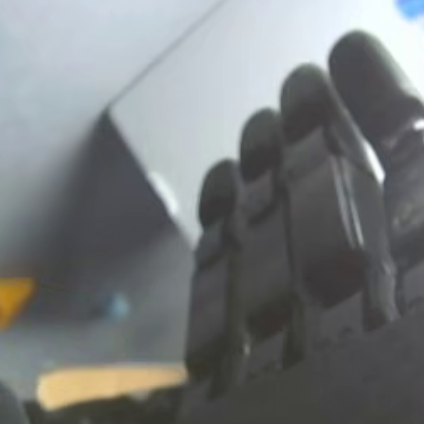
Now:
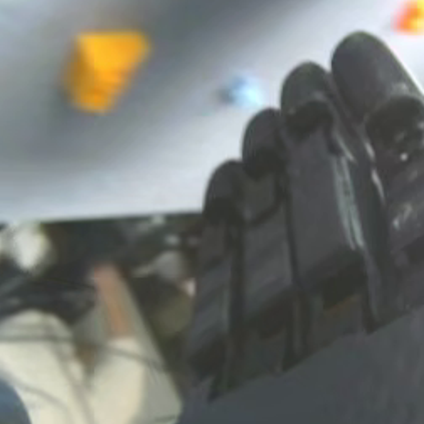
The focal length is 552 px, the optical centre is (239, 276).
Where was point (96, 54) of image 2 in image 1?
out of view
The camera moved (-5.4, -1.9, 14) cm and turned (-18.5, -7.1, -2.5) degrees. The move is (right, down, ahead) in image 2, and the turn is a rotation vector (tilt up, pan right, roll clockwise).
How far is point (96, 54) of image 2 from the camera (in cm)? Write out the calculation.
Same point in image 1: out of view, so can't triangulate
Depth ~ 25.4 cm
